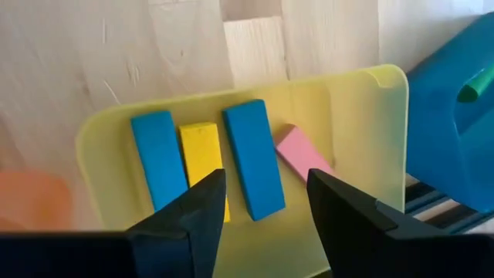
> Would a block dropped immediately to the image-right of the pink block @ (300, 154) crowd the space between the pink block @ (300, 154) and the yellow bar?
no
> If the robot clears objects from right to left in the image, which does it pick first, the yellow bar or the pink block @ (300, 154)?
the pink block
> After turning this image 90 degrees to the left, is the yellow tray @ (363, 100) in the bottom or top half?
top
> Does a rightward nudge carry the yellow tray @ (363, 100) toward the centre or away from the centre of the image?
away from the centre
